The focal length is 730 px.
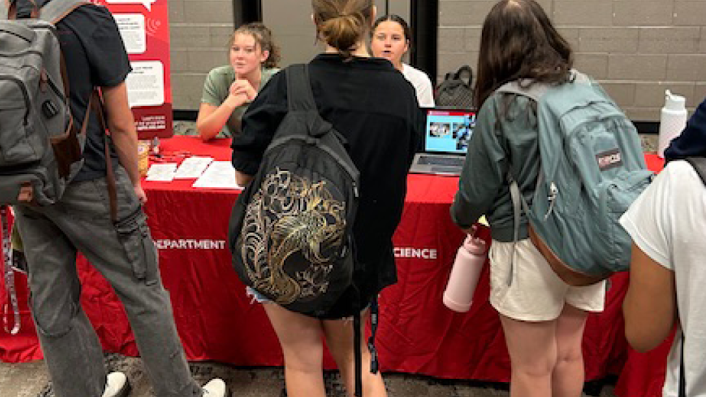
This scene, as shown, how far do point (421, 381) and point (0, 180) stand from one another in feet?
4.88

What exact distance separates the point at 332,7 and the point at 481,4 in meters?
3.51

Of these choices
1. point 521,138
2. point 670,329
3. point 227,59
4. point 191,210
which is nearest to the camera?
point 670,329

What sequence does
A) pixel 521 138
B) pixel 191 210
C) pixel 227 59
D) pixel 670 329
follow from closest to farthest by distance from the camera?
pixel 670 329 → pixel 521 138 → pixel 191 210 → pixel 227 59

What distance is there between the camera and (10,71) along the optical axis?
1623 millimetres

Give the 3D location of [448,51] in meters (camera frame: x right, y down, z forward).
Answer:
(0.64, -0.99, 4.92)

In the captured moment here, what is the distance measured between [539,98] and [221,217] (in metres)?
1.15

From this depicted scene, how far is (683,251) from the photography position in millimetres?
1082

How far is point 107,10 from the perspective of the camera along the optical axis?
1.84 m

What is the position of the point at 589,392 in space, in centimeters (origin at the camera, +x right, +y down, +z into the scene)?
(77, 63, 244)

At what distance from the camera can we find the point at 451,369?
97.0 inches

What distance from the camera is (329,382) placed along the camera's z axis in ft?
8.17

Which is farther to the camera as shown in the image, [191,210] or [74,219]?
[191,210]

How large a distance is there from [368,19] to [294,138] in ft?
1.01

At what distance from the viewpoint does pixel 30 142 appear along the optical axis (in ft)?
5.46

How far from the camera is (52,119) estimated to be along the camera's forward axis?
172 cm

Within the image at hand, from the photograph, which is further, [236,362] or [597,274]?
[236,362]

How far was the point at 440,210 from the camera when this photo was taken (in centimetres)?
222

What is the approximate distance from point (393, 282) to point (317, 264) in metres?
0.34

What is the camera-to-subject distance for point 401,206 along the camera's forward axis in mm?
1700

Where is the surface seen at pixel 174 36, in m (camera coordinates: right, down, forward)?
(-1.28, -1.16, 5.14)

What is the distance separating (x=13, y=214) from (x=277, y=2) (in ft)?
10.7

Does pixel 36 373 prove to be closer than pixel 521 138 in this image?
No
